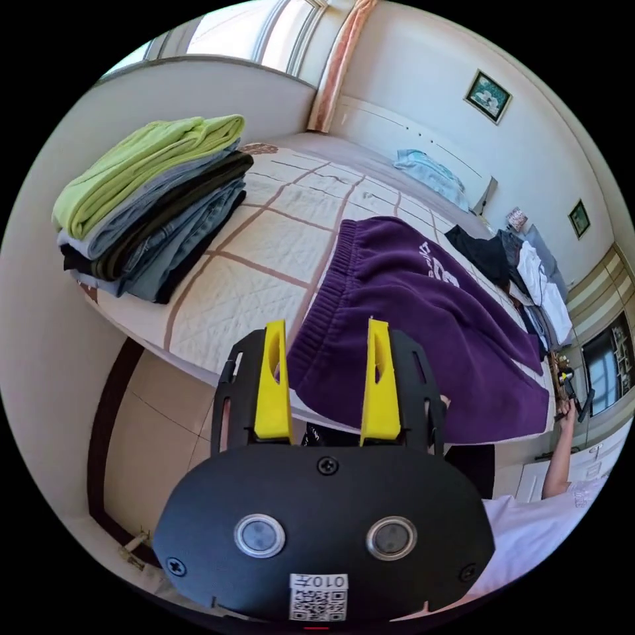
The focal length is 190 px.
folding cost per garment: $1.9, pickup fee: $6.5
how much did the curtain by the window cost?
can't tell from the photo
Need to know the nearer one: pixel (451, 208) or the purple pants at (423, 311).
purple pants at (423, 311)
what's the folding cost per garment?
the folding cost is $1.9 per garment.
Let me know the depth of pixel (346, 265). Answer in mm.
302
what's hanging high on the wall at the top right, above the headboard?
it's a small framed picture.
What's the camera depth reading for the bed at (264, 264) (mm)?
313
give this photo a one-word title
laundry
